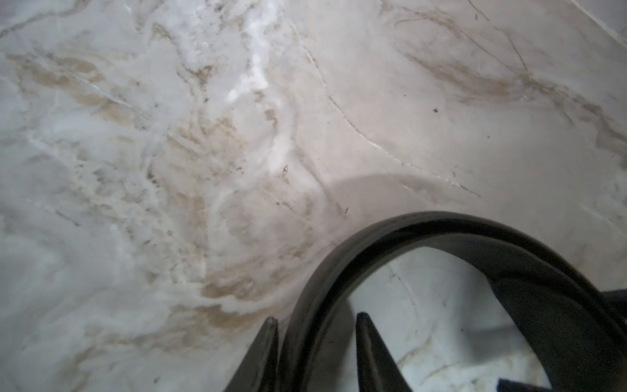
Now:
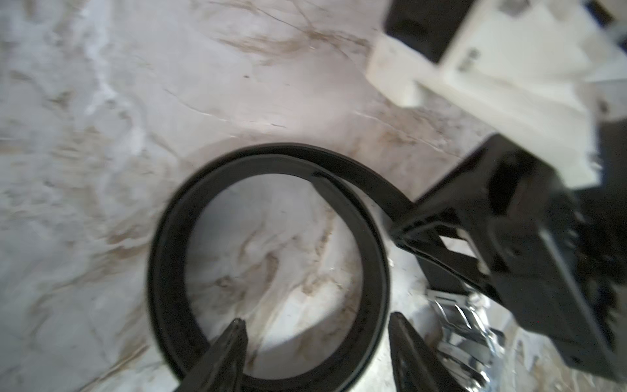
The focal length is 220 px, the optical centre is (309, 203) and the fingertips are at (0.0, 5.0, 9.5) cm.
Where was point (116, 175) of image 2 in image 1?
[240, 193]
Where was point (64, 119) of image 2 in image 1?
[197, 99]
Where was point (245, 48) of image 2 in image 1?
[439, 74]
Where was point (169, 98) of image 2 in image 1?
[332, 110]
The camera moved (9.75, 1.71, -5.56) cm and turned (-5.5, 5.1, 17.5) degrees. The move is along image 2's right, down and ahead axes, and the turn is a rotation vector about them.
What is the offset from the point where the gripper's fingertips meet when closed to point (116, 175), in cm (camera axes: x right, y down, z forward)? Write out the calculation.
Same point in image 1: (240, 193)
Lens distortion: small
With the camera's turn undone = (240, 193) rotated by (5.5, -5.1, -17.5) degrees = (215, 196)
Disparity in x = 215 - 116 = 99 px
Pixels from centre = 215 - 309 = -94 px
Depth = (focal length * move right - pixels from centre * move ahead) / disparity = (220 * 9.75 - (-94) * (-5.56)) / 99 = (2145 - 522.64) / 99 = 1622.36 / 99 = 16.4 cm
Right of the camera = (x - centre x) * depth / focal length = (116 - 309) * 16.4 / 220 = -14.4 cm
Down from the camera = (y - centre y) * depth / focal length = (175 - 203) * 16.4 / 220 = -2.1 cm
From the fingertips = (right, down, depth) - fingertips = (-14.4, -2.1, 16.4) - (0.0, 5.0, 9.5) = (-14.4, -7.1, 6.9) cm
Would closing now pinch that exact spot? no
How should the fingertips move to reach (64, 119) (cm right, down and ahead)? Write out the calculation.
Same point in image 1: (197, 99)
Lens distortion: small
With the camera's turn undone = (197, 99) rotated by (5.5, -5.1, -17.5) degrees = (132, 112)
Disparity in x = 132 - 64 = 68 px
Pixels from centre = 132 - 309 = -177 px
Depth = (focal length * move right - pixels from centre * move ahead) / disparity = (220 * 9.75 - (-177) * (-5.56)) / 68 = (2145 - 984.12) / 68 = 1160.88 / 68 = 17.1 cm
Right of the camera ≈ -19.0 cm
Down from the camera ≈ -6.2 cm
From the fingertips = (right, down, depth) - fingertips = (-19.0, -6.2, 17.1) - (0.0, 5.0, 9.5) = (-19.0, -11.2, 7.6) cm
Would closing now pinch that exact spot? no
